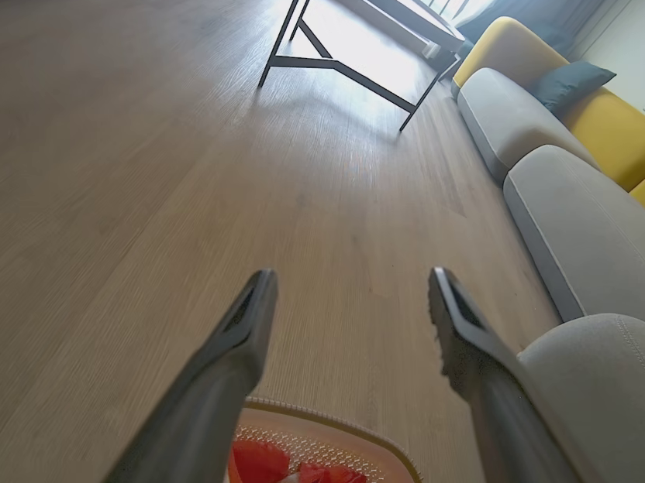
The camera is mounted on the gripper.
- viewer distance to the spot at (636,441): 472 mm.
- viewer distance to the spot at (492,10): 2914 mm.
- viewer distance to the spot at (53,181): 697 mm.
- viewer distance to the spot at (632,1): 2429 mm.
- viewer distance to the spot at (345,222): 996 mm.
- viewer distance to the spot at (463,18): 3112 mm.
